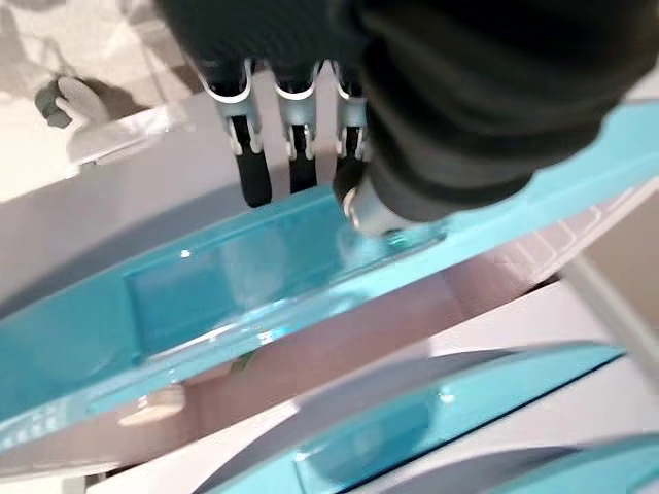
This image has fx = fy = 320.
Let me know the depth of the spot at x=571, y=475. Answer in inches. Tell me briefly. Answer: Relative to the camera, the spot at x=571, y=475 sits at a depth of 8.4 in.
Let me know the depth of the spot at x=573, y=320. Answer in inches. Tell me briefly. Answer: Relative to the camera, the spot at x=573, y=320 sits at a depth of 10.7 in.
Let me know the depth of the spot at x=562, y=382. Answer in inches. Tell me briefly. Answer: Relative to the camera, the spot at x=562, y=382 sits at a depth of 9.8 in.
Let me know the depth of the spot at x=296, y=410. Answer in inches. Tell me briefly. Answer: Relative to the camera, the spot at x=296, y=410 sits at a depth of 9.8 in.
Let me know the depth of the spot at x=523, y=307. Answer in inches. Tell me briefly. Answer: Relative to the camera, the spot at x=523, y=307 sits at a depth of 11.0 in.
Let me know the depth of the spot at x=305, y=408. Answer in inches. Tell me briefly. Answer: Relative to the camera, the spot at x=305, y=408 sits at a depth of 9.7 in.
